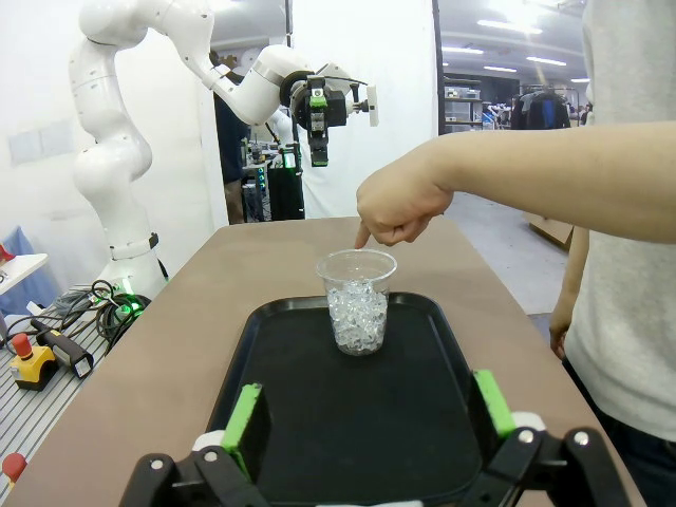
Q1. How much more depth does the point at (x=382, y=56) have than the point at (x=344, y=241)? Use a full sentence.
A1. The range offset of the point at (x=382, y=56) beyond the point at (x=344, y=241) is 1.32m.

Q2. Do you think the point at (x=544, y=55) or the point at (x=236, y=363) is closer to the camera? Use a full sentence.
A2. In the comparison between the point at (x=544, y=55) and the point at (x=236, y=363), the closer to the camera is the point at (x=236, y=363).

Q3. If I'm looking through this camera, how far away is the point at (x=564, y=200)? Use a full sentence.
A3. The point at (x=564, y=200) appears at a camera distance of 0.24m.

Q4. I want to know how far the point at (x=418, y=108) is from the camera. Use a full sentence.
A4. The point at (x=418, y=108) lies at roughly 2.16m from the camera.

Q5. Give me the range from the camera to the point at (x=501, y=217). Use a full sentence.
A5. The distance from the camera to the point at (x=501, y=217) comes out to 3.71m.

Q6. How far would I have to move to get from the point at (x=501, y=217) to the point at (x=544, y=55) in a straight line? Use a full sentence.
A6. The estimated distance from the point at (x=544, y=55) to the point at (x=501, y=217) is 2.85m.

